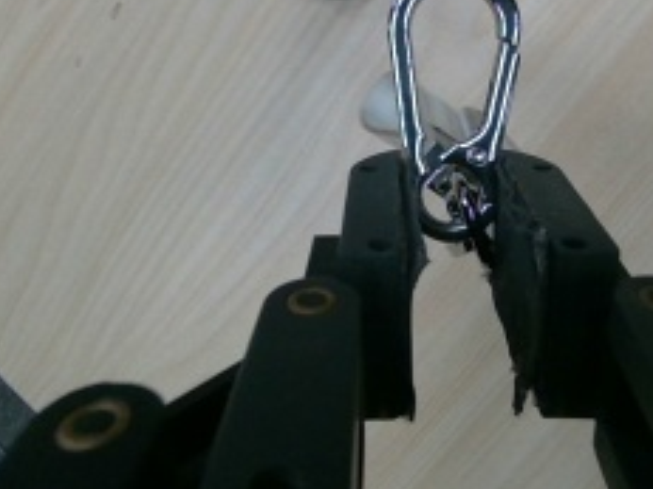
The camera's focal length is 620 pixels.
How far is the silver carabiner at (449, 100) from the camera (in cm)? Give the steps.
True size ≈ 2.0 cm
Edges: (397, 100), (510, 100)
Apparent size = 510 - 397 = 113 px
Distance from the camera = focal length * true size / apparent size = 620 * 2.0 / 113 = 11.0 cm
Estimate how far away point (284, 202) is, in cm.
29.1
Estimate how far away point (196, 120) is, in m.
0.30
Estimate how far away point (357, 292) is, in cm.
7.3
